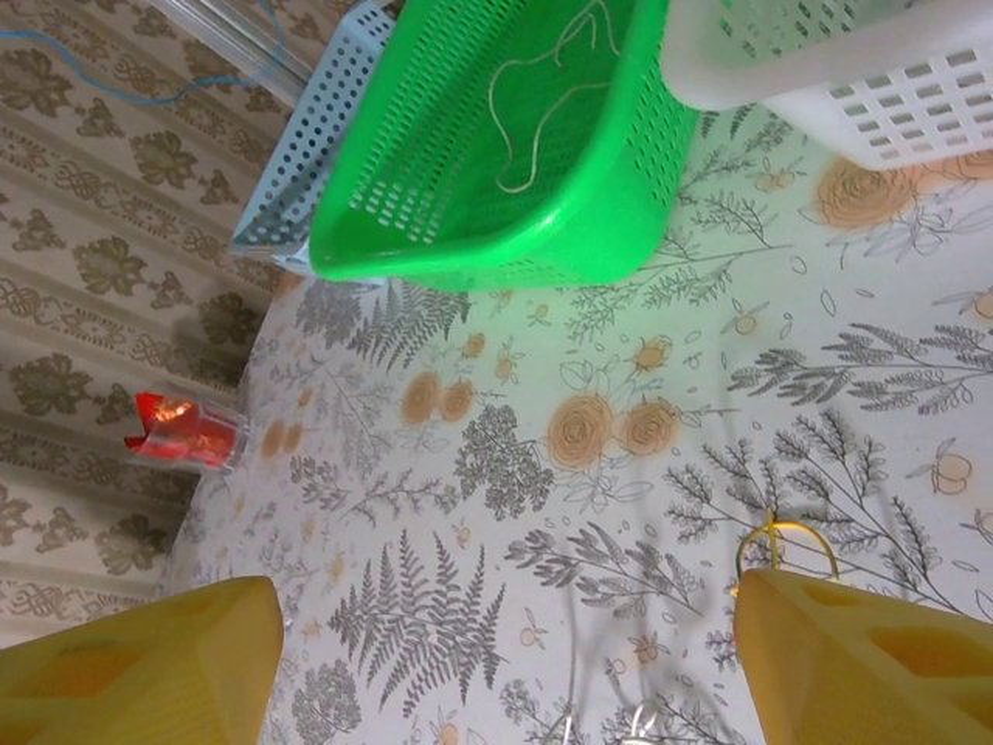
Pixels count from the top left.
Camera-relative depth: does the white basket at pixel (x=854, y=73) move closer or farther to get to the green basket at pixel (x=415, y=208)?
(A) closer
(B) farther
(B) farther
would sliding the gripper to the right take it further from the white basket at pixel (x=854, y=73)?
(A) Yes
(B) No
(B) No
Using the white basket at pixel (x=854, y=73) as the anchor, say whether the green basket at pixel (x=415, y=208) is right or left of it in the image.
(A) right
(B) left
(B) left
